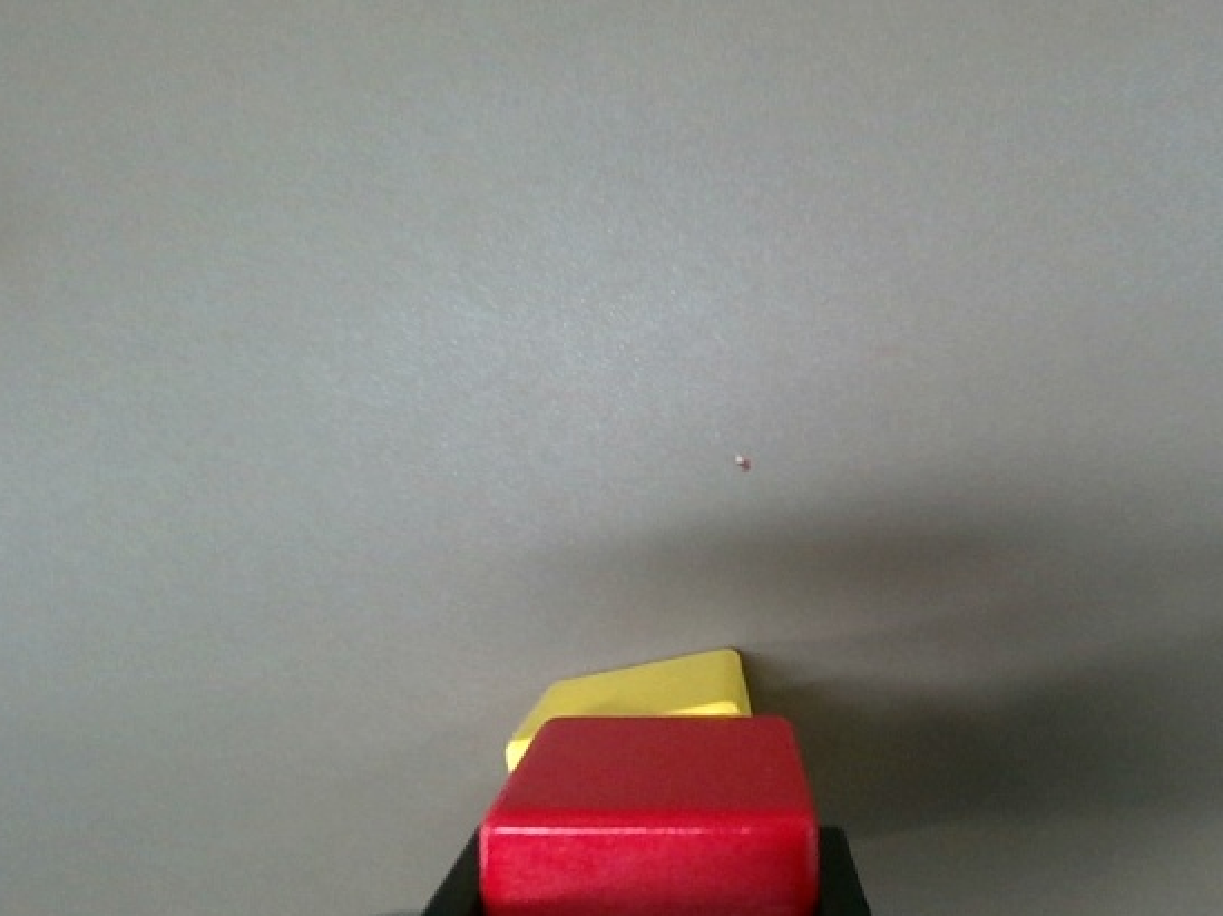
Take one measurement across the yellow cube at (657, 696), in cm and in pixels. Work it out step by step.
True size ~ 5.4 cm
Endpoints: (513, 731), (745, 676)
Apparent size = sqrt((745 - 513)**2 + (731 - 676)**2) = 238 px
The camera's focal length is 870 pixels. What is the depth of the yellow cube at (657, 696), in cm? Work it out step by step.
Distance from the camera = focal length * true size / apparent size = 870 * 5.4 / 238 = 19.7 cm
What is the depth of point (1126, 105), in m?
0.198
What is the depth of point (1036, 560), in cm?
21.5
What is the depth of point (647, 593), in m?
0.219
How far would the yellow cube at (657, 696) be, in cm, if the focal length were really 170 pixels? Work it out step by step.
Distance from the camera = focal length * true size / apparent size = 170 * 5.4 / 238 = 3.9 cm
